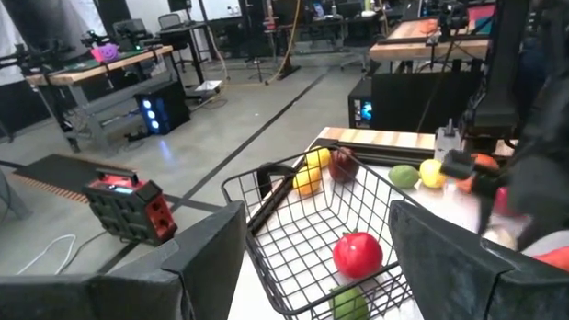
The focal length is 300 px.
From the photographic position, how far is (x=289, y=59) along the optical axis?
210.42 inches

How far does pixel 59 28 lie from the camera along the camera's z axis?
3.703 m

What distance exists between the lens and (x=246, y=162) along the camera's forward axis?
8.627 feet

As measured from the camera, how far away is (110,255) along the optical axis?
6.039ft

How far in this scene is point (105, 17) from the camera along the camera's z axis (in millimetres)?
3776

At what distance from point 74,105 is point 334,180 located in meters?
3.620

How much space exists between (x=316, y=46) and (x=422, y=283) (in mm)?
5723

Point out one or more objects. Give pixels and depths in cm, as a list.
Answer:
- lit computer tower [163, 109]: 339.3 cm

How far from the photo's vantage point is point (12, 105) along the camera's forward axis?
13.228ft

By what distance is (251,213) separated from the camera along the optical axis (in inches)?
24.03

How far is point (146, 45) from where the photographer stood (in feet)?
11.850

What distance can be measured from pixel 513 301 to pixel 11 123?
18.039ft

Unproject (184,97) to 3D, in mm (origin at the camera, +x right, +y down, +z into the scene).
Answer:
(-1223, -769, 3658)

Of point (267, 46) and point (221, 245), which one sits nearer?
point (221, 245)

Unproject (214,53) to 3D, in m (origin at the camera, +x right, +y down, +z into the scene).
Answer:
(-1.388, -2.113, 5.956)

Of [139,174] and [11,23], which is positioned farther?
[11,23]

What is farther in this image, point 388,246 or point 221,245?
point 388,246

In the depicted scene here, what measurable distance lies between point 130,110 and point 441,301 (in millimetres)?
3902
